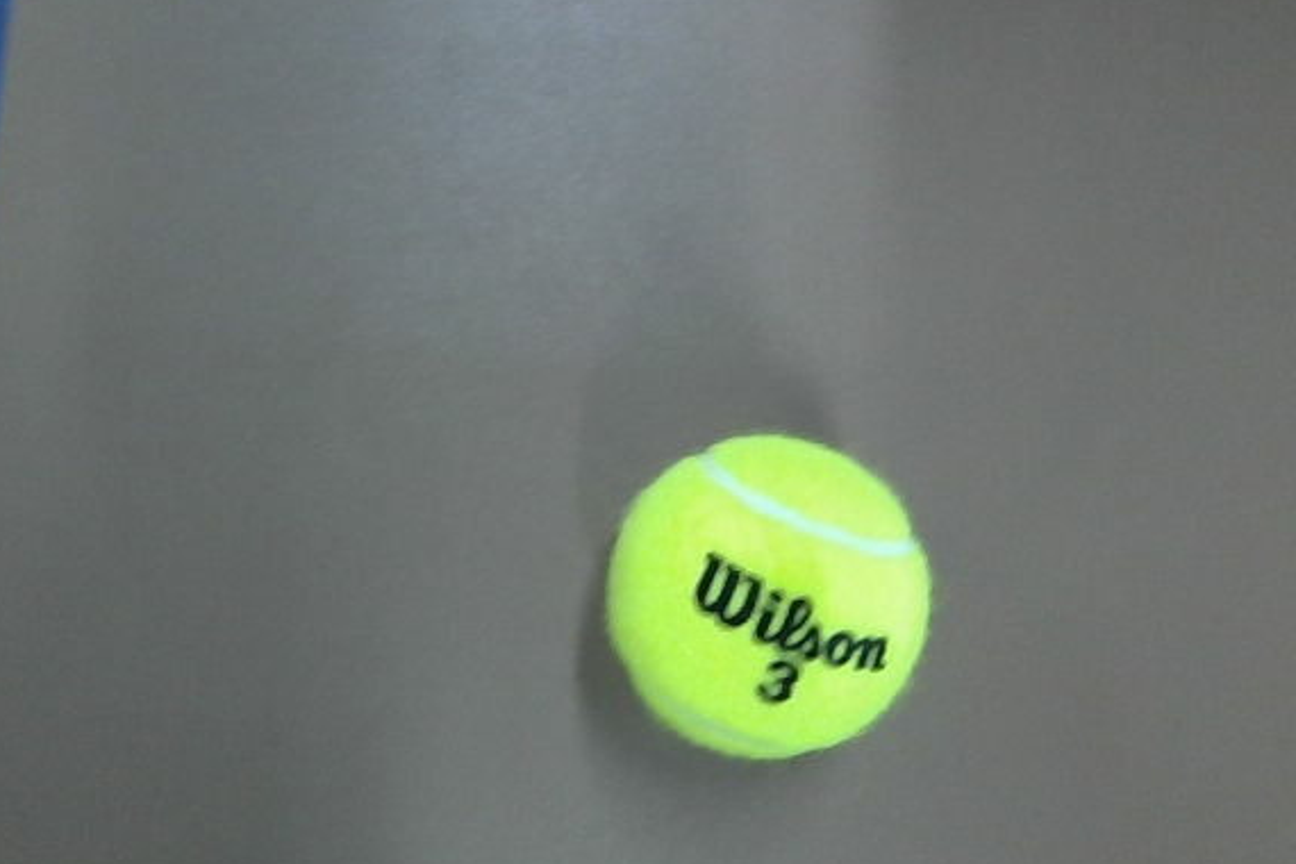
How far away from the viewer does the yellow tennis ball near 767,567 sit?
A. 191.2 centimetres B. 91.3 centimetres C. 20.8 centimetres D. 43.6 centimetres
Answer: C
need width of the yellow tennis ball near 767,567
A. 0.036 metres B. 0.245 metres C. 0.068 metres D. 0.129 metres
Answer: C
